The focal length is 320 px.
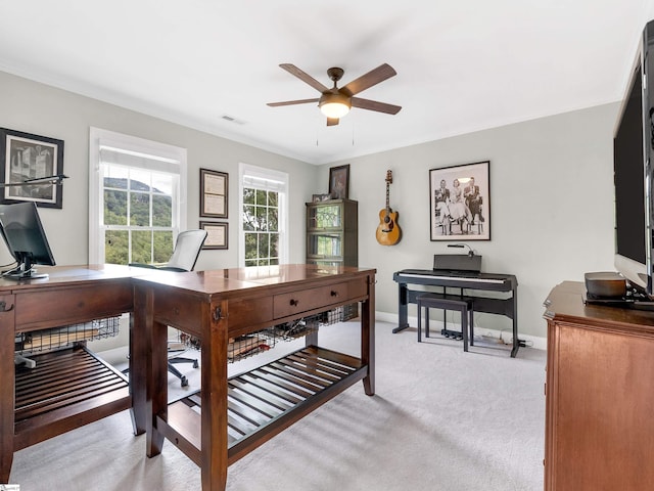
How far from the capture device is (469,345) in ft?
11.7

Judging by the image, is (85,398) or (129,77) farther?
(129,77)

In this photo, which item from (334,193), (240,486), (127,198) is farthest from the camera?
(334,193)

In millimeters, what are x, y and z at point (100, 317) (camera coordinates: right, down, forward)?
(-1152, 367, 1605)

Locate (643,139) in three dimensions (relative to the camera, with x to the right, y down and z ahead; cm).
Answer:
(92, -31, 91)

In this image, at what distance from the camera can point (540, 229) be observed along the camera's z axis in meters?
3.49

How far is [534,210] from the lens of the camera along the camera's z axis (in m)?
3.51

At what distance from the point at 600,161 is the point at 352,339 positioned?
3.18m

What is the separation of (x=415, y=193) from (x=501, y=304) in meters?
1.75

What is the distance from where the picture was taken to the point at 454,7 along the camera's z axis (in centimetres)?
192

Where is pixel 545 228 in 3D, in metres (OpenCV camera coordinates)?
(2.39, -0.18, 3.46)

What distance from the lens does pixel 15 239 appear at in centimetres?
167

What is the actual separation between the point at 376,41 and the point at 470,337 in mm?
3192

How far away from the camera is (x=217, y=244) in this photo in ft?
13.1

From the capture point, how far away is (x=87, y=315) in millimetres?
1570

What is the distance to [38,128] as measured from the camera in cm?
269

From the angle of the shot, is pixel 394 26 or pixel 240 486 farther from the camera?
pixel 394 26

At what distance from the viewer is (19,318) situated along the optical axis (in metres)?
1.38

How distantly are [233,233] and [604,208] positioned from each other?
415cm

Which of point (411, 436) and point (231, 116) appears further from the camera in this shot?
point (231, 116)

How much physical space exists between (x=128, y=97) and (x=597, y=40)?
3.97 meters

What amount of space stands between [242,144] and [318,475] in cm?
389

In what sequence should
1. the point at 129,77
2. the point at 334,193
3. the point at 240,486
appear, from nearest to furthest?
the point at 240,486 < the point at 129,77 < the point at 334,193
